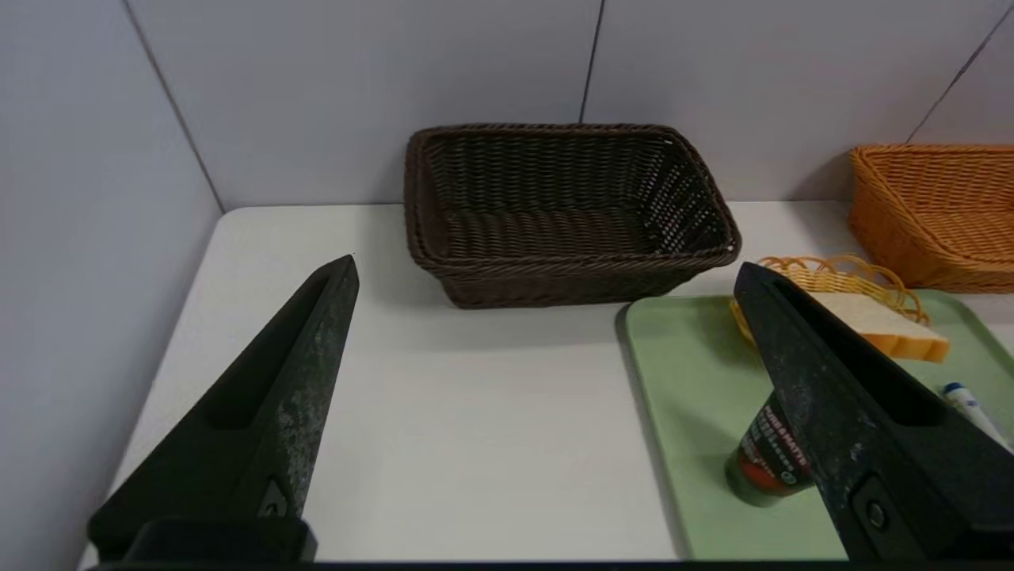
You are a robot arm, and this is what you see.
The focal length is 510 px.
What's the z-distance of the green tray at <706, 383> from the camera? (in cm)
From the viewpoint of this photo, the green tray at <706, 383> is 46.8cm away.
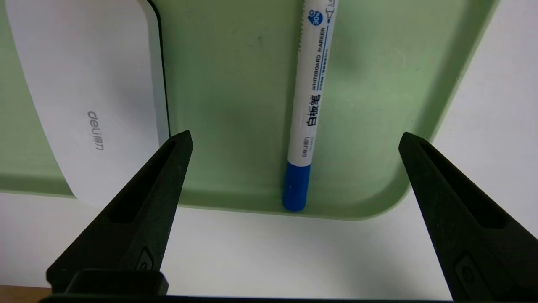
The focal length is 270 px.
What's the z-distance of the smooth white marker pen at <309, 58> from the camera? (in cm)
From the viewpoint of this photo, the smooth white marker pen at <309, 58> is 13.6cm away.
